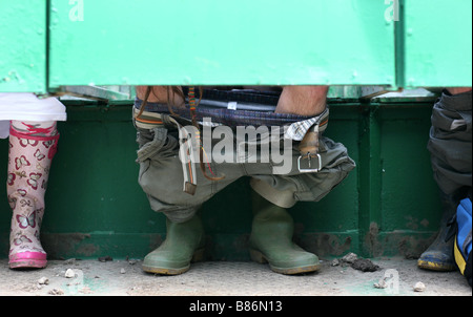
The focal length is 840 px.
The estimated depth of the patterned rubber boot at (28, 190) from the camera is 8 feet.
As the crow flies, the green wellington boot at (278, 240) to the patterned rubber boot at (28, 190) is 2 feet.
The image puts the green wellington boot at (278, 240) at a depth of 7 feet.
